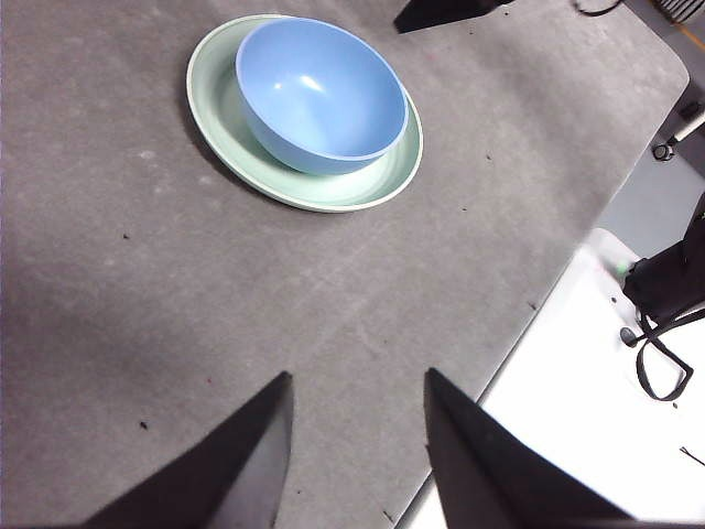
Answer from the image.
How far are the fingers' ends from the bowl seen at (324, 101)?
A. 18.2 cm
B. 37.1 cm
B
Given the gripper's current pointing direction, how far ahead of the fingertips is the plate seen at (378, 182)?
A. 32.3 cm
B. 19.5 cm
A
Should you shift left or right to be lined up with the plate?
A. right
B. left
A
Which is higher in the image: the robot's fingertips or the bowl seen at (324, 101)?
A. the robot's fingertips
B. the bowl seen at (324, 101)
B
